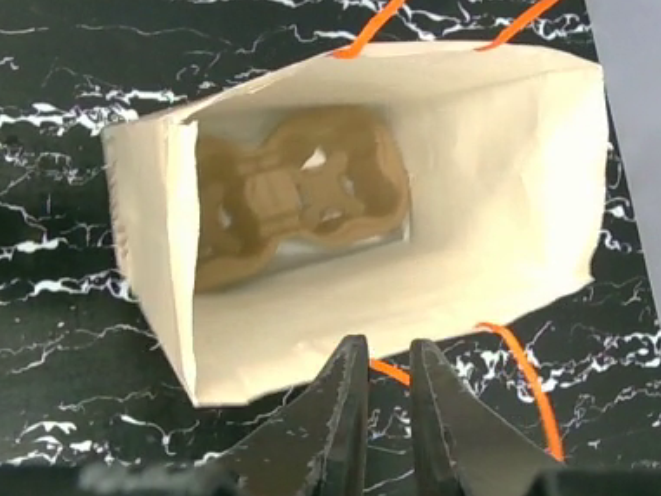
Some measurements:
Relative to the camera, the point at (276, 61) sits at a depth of 25.9 in.
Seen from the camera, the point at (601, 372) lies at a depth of 27.8 in.
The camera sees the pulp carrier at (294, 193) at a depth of 18.9 in.
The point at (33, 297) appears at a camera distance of 21.1 in.
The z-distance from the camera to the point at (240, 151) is 18.1 in.
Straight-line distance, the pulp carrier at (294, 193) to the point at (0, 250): 9.2 in.
